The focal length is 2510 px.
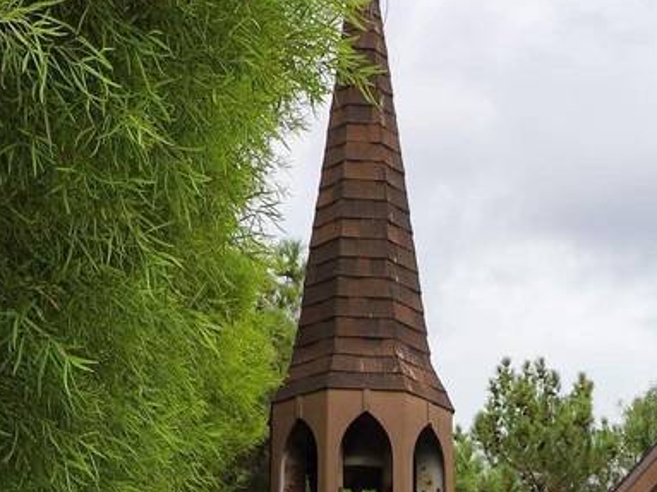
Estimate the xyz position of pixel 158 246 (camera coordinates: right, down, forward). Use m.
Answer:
(-0.93, 0.00, 13.90)

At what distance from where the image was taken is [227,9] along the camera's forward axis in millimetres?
13354

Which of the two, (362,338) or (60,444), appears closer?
(60,444)

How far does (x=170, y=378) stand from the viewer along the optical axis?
629 inches

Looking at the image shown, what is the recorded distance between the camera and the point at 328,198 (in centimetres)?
1979

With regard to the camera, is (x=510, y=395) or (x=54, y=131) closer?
(x=54, y=131)

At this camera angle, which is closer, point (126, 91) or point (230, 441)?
point (126, 91)

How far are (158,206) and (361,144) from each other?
6.38 m

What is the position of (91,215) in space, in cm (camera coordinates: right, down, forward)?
(-119, -15, 1281)

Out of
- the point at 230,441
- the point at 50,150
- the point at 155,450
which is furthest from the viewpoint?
the point at 230,441

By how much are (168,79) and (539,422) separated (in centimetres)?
3201

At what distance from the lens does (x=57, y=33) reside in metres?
11.9

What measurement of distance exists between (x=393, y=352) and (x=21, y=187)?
6913mm

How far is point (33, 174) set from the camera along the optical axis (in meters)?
12.4

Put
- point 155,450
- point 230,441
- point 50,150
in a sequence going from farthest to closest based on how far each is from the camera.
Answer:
point 230,441, point 155,450, point 50,150

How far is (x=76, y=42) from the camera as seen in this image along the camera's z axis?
41.6ft

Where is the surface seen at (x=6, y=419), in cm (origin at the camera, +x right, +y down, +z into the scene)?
(-168, 91, 1323)

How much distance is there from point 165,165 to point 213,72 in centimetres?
73

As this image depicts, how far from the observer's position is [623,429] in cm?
4225

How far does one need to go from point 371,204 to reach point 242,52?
20.1ft

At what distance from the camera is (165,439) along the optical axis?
53.9 feet

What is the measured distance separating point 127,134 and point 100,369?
75.3 inches

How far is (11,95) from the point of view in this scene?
12.4 meters
